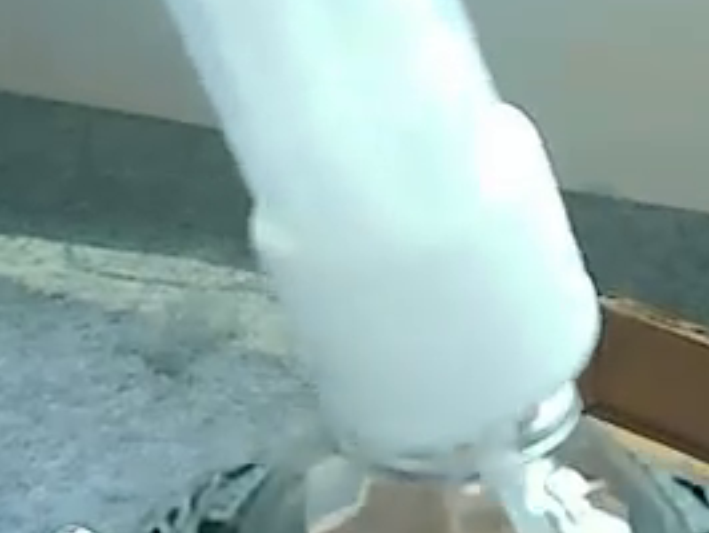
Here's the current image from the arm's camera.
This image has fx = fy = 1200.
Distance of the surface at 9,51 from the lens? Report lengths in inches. 26.2 inches
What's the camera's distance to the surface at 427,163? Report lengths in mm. 89 millimeters
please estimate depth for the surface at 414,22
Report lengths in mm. 87 millimeters
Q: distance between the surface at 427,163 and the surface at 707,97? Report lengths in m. 0.409 meters
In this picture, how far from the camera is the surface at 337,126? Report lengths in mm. 88 millimeters
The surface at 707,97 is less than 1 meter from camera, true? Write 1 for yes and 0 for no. 1
